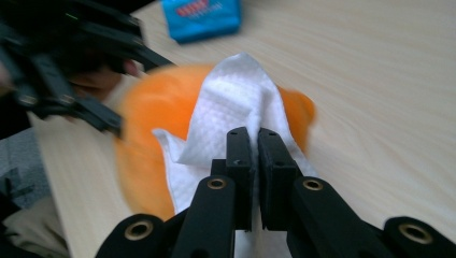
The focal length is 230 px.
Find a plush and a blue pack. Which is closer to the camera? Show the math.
Plush: pixel (158, 102), depth ≈ 13.3 cm
Blue pack: pixel (200, 18), depth ≈ 34.2 cm
Compare the depths: 13.3 < 34.2
Closer to the camera: plush
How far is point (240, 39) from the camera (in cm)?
35.3
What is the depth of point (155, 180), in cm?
12.0
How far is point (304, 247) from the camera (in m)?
0.06
